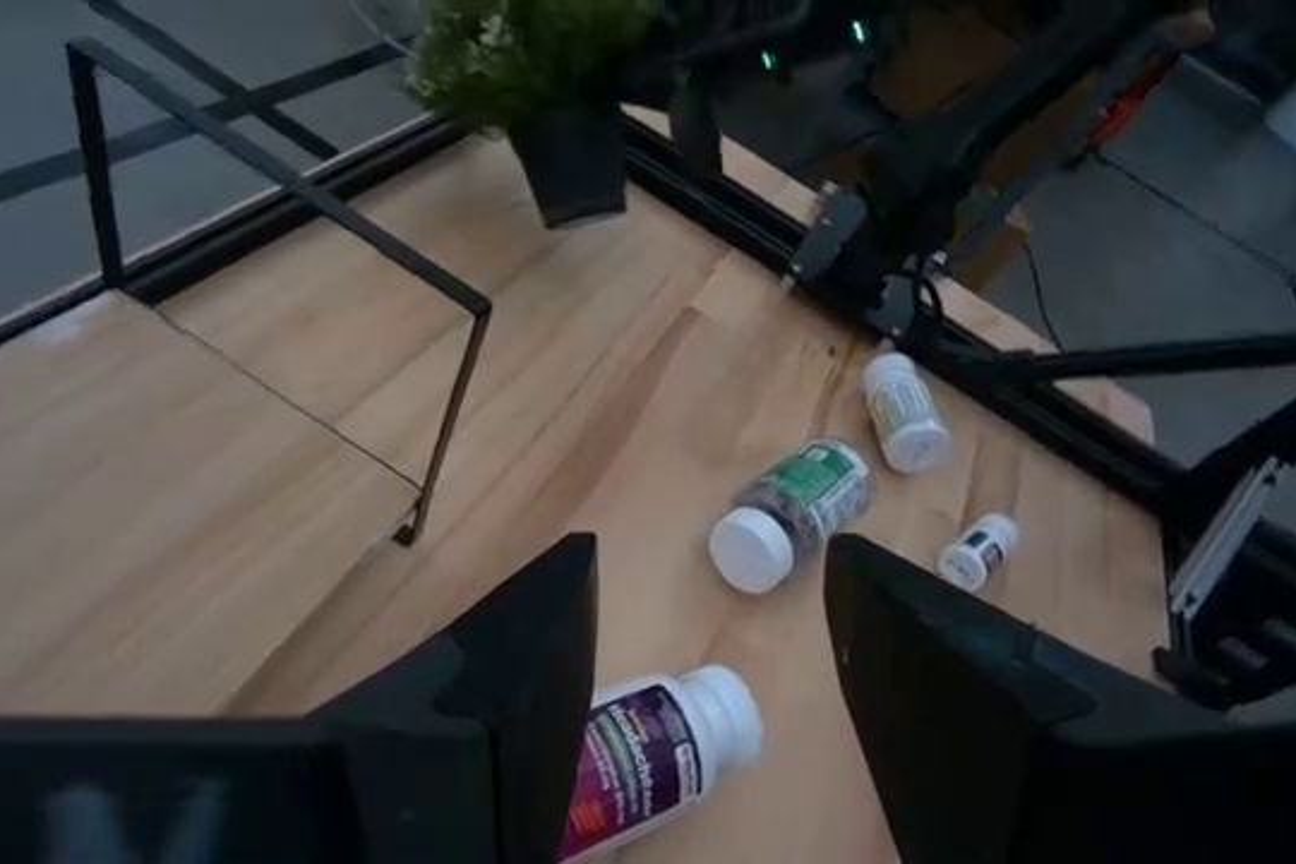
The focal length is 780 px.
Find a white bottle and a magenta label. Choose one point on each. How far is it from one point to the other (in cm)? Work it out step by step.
White bottle: pixel (675, 728), depth ~ 34.8 cm
Magenta label: pixel (637, 771), depth ~ 33.2 cm
Difference across the image ~ 2.1 cm
Depth difference = 34.8 - 33.2 = 1.6 cm
Straight-line distance = sqrt(difference across the image**2 + depth difference**2) = sqrt(2.1**2 + 1.6**2) = 2.6 cm
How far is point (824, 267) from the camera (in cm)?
71.5
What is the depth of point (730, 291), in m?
0.69
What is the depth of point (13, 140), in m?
1.57
